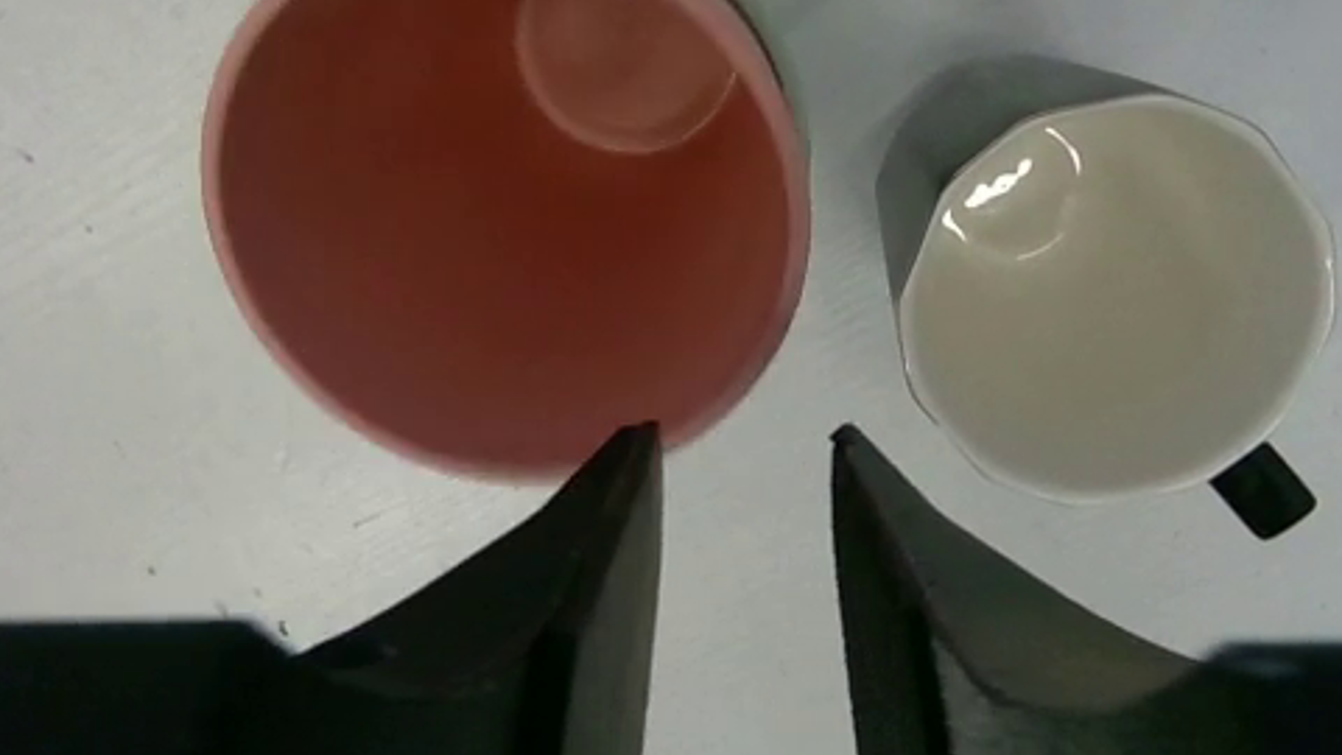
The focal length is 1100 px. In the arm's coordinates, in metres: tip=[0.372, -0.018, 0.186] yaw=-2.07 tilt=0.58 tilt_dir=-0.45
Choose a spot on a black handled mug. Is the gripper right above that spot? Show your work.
Black handled mug: at (1108, 255)
Spot straight below the gripper: (742, 377)
Gap right in the picture ≈ 0.093 m
Gap up in the picture ≈ -0.019 m (measured parallel to the ground, though from here the point appears above the landing spot)
Picture right, in the arm's axes = (cos(yaw), sin(yaw)) = (cos(-2.07), sin(-2.07)) = (-0.479, -0.878)
Picture up, in the arm's axes = (-sin(yaw), cos(yaw)) = (0.878, -0.479)
Move = gap right × picture right + gap up × picture up = 0.093 × (-0.479, -0.878) + (-0.019) × (0.878, -0.479) = (-0.061, -0.073) m
Target = tip + move = (0.372, -0.018) + (-0.061, -0.073) = (0.311, -0.091) m
Distance to move = √((-0.061)² + (-0.073)²) = 0.095 m
Lined up (within 0.02 m)? 0.095 ≥ 0.02, so no
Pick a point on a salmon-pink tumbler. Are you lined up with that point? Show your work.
Salmon-pink tumbler: at (507, 166)
Spot straight below the gripper: (742, 377)
Gap right in the picture ≈ -0.054 m
Gap up in the picture ≈ 0.016 m
Picture right, in the arm's axes = (cos(yaw), sin(yaw)) = (cos(-2.07), sin(-2.07)) = (-0.479, -0.878)
Picture up, in the arm's axes = (-sin(yaw), cos(yaw)) = (0.878, -0.479)
Move = gap right × picture right + gap up × picture up = -0.054 × (-0.479, -0.878) + 0.016 × (0.878, -0.479) = (0.040, 0.040) m
Target = tip + move = (0.372, -0.018) + (0.040, 0.040) = (0.412, 0.022) m
Distance to move = √(0.040² + 0.040²) = 0.057 m
Lined up (within 0.02 m)? 0.057 ≥ 0.02, so no
